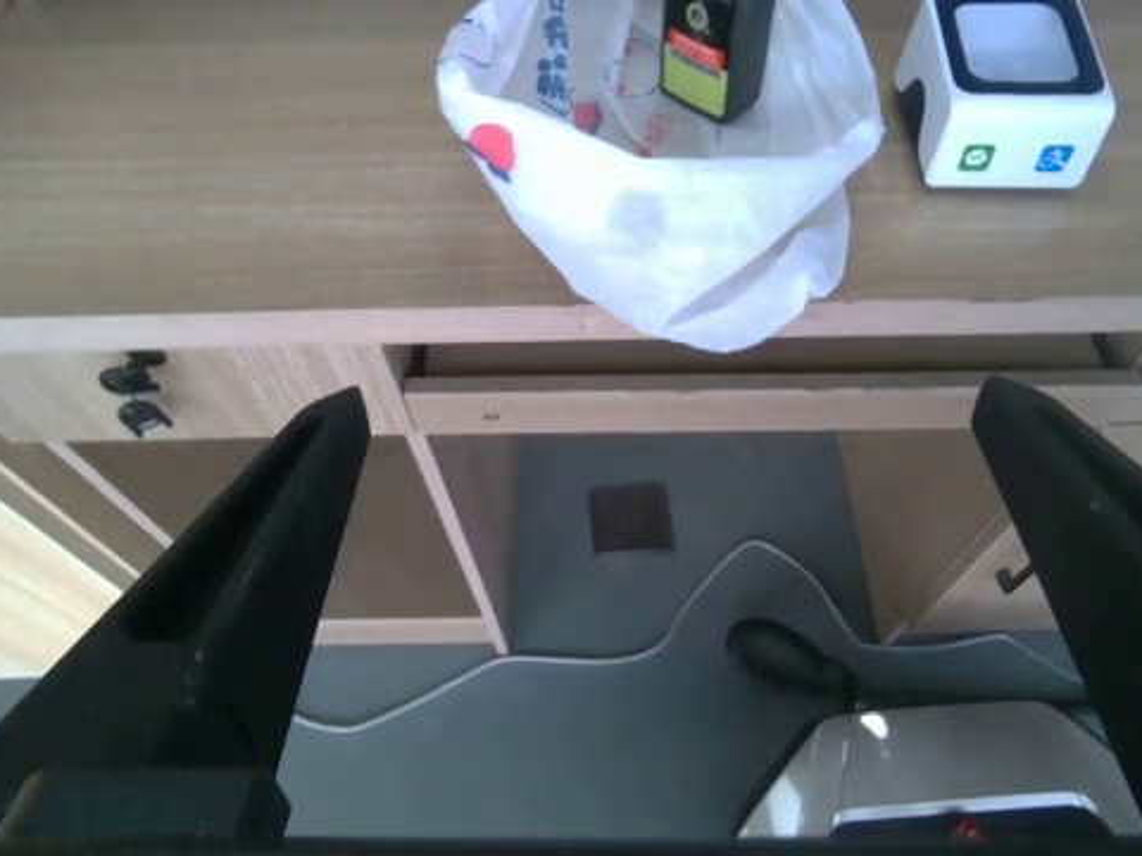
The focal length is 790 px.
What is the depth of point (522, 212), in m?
0.385
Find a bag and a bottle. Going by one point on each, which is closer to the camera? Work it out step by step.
Bag: pixel (681, 210), depth ≈ 36.8 cm
Bottle: pixel (719, 79), depth ≈ 48.2 cm
Compare the depths: 36.8 < 48.2
Closer: bag
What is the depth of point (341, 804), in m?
0.940
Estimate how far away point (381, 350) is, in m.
0.477
